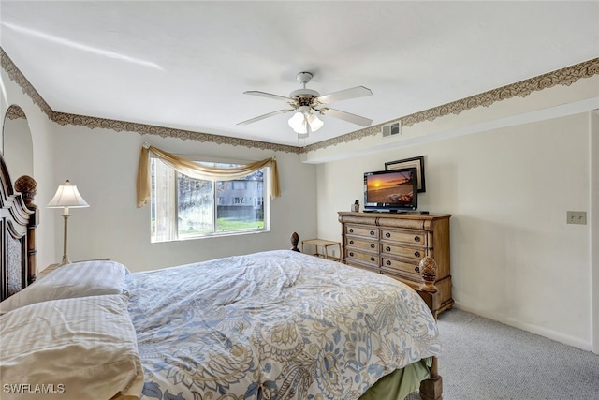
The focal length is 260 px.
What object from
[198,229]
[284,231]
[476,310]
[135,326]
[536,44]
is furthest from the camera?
[284,231]

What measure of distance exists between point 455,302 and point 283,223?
2955mm

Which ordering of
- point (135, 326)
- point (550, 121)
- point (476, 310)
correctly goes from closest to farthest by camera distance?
point (135, 326)
point (550, 121)
point (476, 310)

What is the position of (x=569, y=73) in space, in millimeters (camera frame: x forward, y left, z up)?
(2160, -2265, 1060)

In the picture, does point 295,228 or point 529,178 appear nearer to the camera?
point 529,178

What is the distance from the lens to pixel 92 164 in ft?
10.9

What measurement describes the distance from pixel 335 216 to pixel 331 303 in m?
3.51

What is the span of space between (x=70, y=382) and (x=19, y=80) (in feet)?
8.59

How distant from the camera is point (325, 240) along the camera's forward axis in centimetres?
515

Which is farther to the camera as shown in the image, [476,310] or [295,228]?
[295,228]

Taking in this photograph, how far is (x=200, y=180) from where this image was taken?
4172mm

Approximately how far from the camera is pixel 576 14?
1527 mm

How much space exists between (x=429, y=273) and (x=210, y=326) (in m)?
1.46

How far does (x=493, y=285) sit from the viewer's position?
285 centimetres

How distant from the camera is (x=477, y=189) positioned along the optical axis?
2996 mm

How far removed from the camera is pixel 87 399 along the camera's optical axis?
28.1 inches

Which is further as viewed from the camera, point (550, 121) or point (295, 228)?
point (295, 228)

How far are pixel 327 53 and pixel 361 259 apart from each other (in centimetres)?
281

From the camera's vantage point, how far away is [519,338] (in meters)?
2.45

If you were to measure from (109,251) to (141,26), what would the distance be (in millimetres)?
2943

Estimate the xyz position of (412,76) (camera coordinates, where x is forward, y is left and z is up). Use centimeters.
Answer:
(228, -100, 109)

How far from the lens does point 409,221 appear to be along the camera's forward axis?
312 cm

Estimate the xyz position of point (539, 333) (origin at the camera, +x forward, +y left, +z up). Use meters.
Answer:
(2.51, -2.34, -1.29)
